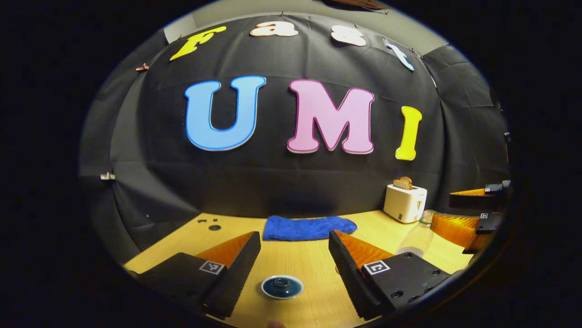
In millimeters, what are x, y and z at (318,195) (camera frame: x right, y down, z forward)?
(113, 141, 574)

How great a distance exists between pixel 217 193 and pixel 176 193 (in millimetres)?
240

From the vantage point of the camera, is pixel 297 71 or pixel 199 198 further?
pixel 199 198

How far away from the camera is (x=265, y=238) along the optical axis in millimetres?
446

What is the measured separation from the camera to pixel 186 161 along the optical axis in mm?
484

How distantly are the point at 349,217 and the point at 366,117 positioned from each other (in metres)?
0.499

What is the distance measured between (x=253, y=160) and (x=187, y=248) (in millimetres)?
448

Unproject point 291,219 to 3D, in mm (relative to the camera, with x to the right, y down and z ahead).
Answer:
(3, 270, 598)

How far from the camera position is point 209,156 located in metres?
0.498

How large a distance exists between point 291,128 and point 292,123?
19mm

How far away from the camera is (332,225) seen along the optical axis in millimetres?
496

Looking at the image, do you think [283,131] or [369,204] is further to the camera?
[369,204]

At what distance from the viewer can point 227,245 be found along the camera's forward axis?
0.101 m

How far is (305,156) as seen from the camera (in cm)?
53.3

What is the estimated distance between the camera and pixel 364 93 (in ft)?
1.533

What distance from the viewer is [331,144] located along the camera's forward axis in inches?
20.56

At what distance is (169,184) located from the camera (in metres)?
0.495

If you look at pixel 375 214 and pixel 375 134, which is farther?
pixel 375 214

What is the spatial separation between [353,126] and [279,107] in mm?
292

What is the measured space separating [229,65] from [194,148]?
41.5 cm

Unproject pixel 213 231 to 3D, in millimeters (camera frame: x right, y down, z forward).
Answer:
(-316, 302, 468)
